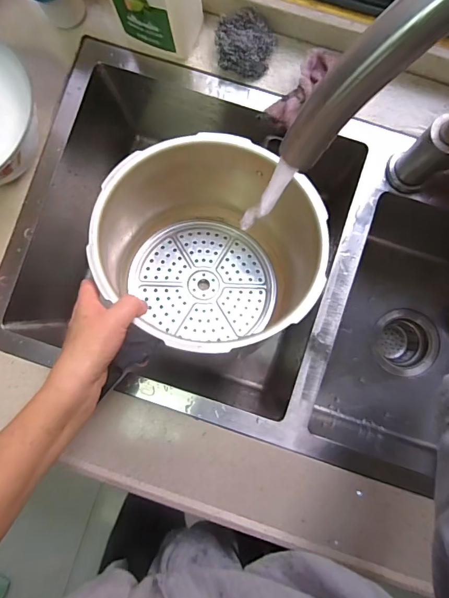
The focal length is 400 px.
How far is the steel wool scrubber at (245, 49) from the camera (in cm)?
49.5
